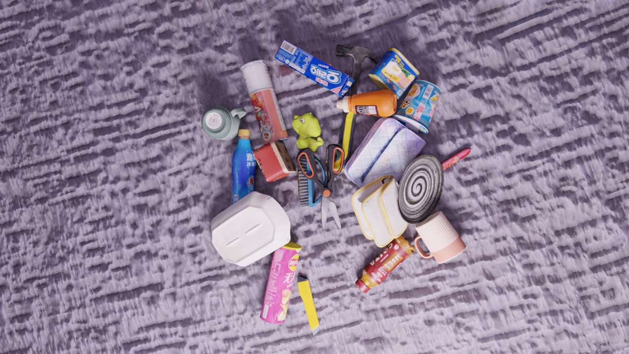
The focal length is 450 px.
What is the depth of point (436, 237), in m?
1.101
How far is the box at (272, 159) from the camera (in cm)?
113.6
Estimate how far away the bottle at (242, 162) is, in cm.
120.0
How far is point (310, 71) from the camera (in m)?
1.119
